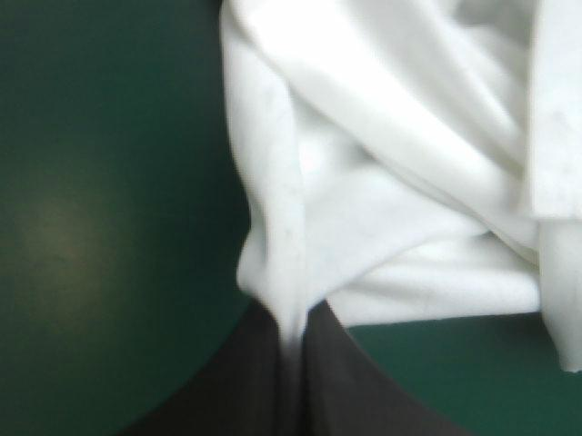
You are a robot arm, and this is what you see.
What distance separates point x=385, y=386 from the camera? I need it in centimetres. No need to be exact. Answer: 7
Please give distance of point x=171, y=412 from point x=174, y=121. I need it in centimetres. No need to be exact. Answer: 13
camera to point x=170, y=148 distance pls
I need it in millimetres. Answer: 177
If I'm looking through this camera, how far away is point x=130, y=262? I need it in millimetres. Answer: 188
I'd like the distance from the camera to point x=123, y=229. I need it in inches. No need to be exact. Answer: 7
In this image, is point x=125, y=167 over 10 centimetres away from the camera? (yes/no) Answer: yes
